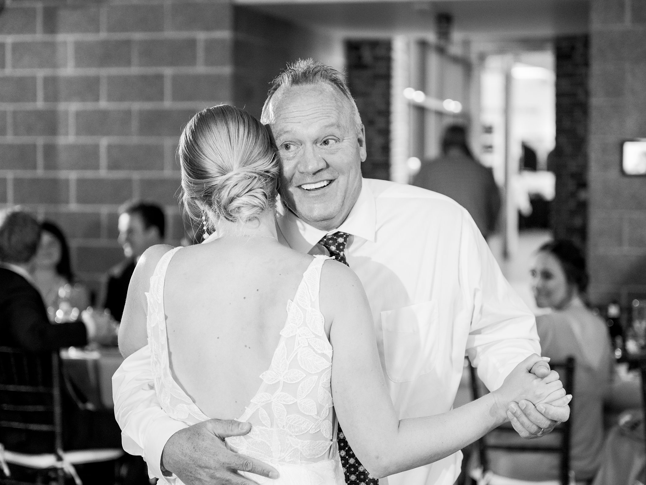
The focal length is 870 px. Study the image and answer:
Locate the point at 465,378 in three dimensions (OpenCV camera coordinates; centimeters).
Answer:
(59, 57, 361)

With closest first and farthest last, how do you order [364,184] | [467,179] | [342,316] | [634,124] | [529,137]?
1. [342,316]
2. [364,184]
3. [634,124]
4. [467,179]
5. [529,137]

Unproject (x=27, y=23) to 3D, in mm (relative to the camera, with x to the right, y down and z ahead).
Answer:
(-1878, -1390, 5496)

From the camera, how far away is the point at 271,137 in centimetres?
155

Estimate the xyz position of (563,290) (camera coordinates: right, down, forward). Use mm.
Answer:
(1005, 200, 3611)

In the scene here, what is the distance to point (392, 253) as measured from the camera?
185cm

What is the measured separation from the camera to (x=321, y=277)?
1393 millimetres

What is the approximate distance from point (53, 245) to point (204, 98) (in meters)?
1.29

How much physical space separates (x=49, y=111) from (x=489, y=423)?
468cm

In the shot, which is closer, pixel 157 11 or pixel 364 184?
pixel 364 184

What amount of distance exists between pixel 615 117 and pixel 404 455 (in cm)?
409

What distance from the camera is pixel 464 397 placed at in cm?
365

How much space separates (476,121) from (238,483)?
1297 centimetres

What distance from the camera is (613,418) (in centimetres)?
355

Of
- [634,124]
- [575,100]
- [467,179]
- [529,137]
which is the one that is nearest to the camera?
[634,124]

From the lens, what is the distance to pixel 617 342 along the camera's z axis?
4.15m

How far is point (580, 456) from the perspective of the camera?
324cm

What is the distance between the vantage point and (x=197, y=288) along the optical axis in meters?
1.45

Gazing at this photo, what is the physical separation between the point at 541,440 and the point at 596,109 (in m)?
2.51

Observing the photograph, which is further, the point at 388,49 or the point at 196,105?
the point at 388,49

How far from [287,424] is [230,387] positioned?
11 cm

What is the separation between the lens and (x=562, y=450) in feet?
10.3

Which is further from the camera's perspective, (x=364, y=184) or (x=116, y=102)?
(x=116, y=102)
